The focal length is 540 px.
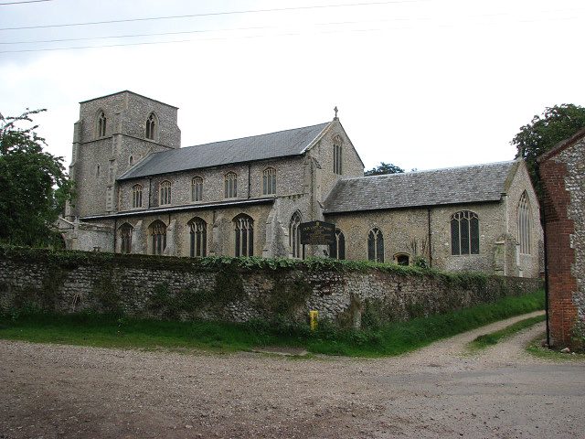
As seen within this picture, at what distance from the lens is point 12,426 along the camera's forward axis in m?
7.81

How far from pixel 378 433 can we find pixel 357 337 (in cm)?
884

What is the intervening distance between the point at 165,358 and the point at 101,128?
42.3m

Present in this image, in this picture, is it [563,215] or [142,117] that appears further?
[142,117]

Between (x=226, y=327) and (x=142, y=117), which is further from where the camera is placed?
(x=142, y=117)

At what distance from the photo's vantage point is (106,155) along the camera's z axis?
49.5 m

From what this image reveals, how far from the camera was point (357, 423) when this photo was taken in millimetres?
8500

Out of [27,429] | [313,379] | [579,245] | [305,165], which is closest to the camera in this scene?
[27,429]

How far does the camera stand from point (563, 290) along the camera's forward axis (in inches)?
638

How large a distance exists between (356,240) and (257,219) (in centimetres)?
680

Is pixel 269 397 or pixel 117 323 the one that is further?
pixel 117 323

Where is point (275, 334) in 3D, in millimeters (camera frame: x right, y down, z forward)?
(-536, 3639, 17031)

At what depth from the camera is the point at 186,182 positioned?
1706 inches

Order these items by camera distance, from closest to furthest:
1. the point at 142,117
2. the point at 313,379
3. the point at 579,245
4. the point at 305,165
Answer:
1. the point at 313,379
2. the point at 579,245
3. the point at 305,165
4. the point at 142,117

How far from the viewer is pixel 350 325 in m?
17.1

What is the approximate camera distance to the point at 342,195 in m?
38.3

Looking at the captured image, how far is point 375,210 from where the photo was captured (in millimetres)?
35406

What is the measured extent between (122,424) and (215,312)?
31.9 feet

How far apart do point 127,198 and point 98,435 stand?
41705mm

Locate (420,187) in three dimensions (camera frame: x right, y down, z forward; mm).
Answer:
(8432, -2146, 35500)

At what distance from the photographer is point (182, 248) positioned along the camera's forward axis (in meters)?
38.4

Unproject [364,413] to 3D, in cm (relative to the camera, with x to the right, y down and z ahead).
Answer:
(121, 329, 909)

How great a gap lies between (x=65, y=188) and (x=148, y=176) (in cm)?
1723
